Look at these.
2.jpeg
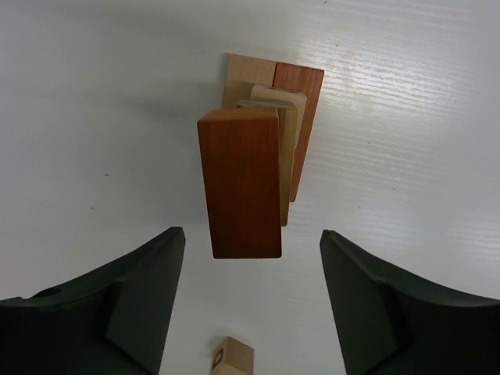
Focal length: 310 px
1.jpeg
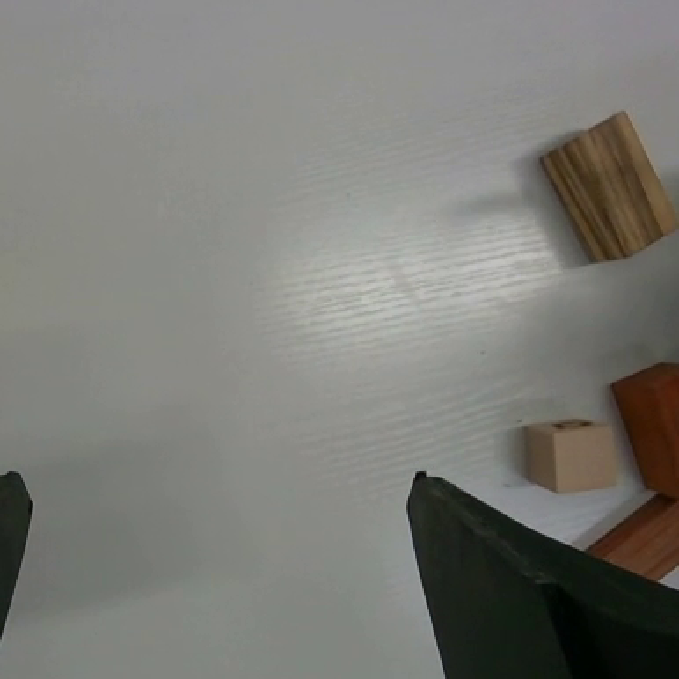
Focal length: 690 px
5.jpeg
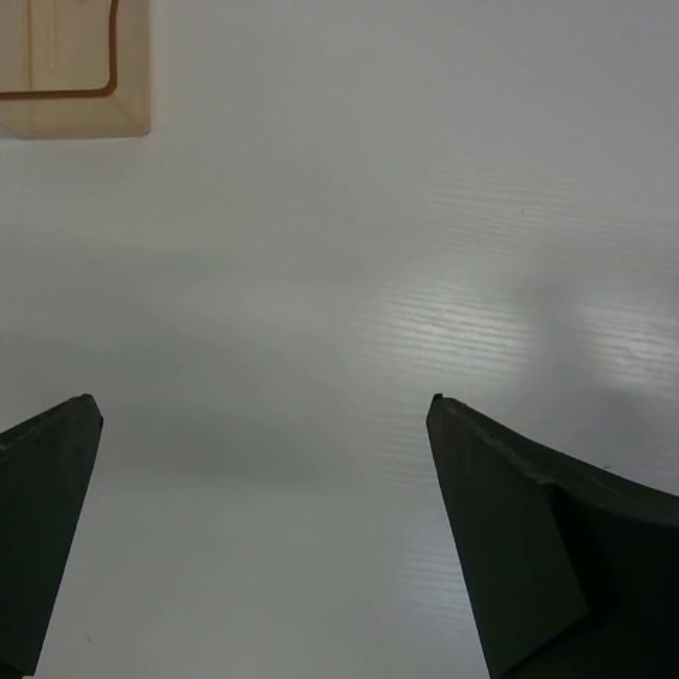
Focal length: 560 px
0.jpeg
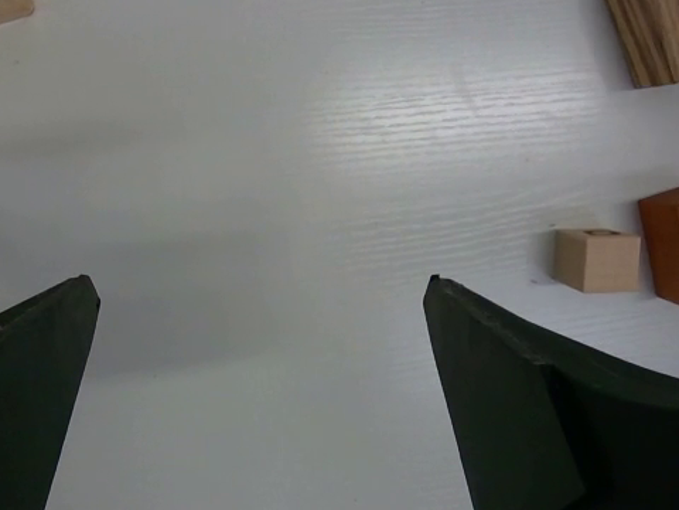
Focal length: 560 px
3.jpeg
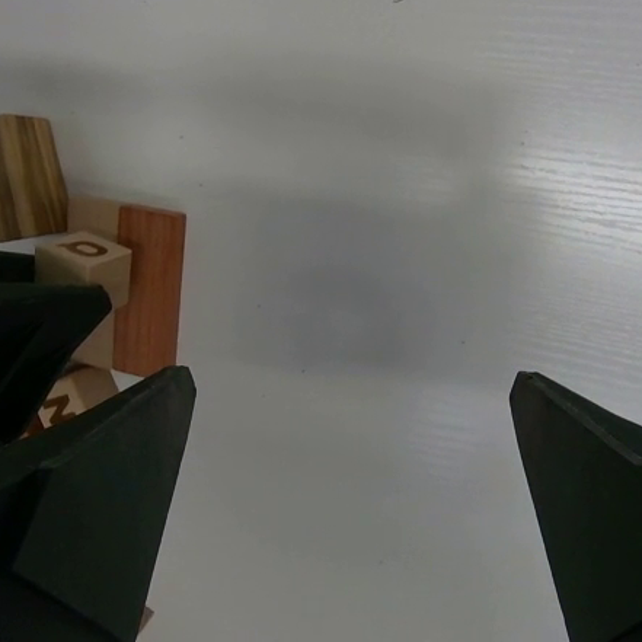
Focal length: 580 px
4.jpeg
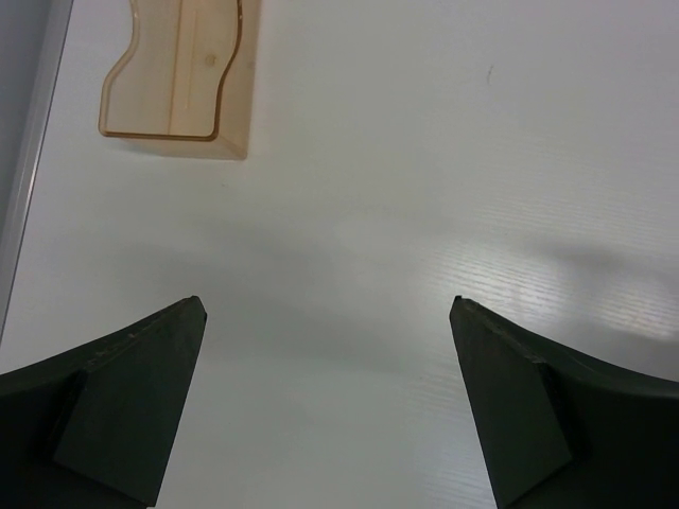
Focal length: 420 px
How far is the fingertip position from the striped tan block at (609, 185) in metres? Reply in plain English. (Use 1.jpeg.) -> It's 0.262 metres.
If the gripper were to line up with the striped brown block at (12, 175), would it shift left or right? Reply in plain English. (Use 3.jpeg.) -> My answer: left.
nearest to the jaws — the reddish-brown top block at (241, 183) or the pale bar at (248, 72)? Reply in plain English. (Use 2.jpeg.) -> The closer one is the reddish-brown top block.
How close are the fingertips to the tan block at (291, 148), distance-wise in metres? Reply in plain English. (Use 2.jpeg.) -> 0.046 metres away.
